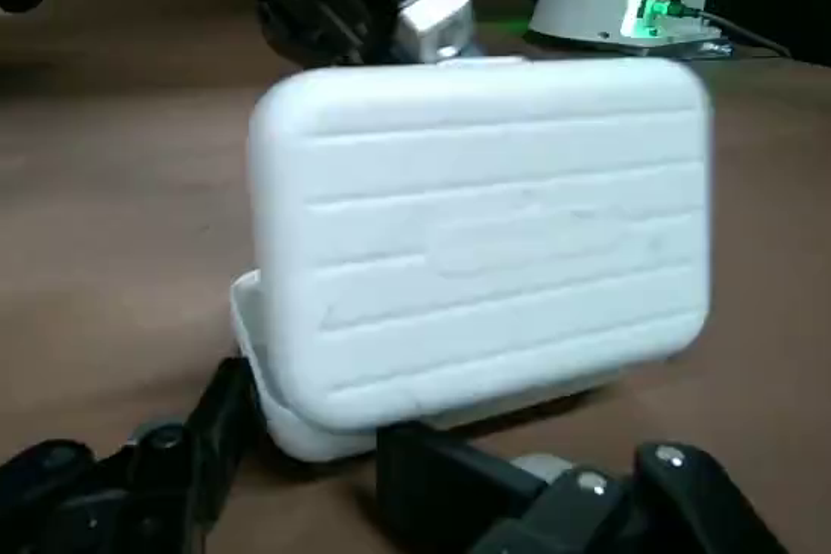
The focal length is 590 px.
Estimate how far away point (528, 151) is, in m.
0.116
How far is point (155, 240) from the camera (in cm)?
24.7
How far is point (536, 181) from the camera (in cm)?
11.8
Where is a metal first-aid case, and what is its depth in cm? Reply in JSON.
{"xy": [481, 231], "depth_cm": 11.6}
